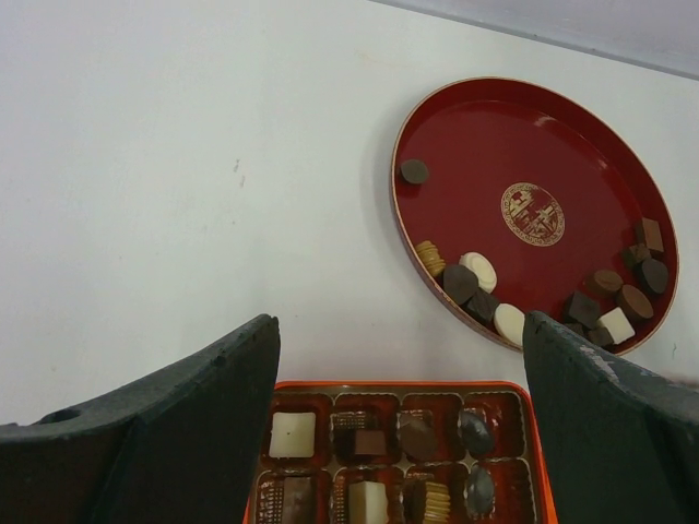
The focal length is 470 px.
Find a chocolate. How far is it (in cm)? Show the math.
Pixel: (631, 300)
Edges: (621, 287), (646, 319)
Apparent size = sqrt((646 - 621)**2 + (319 - 287)**2) = 41 px
True size ~ 3.6 cm
Distance = focal length * true size / apparent size = 470 * 3.6 / 41 = 41.3 cm
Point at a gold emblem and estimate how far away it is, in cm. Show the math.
Pixel: (532, 212)
Edges: (507, 189), (559, 241)
Apparent size = sqrt((559 - 507)**2 + (241 - 189)**2) = 74 px
True size ~ 7.1 cm
Distance = focal length * true size / apparent size = 470 * 7.1 / 74 = 45.1 cm
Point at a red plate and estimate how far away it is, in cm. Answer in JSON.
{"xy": [506, 141], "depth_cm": 48.8}
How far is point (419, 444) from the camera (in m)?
0.303
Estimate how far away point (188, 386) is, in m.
0.088
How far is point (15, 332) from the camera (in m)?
0.291
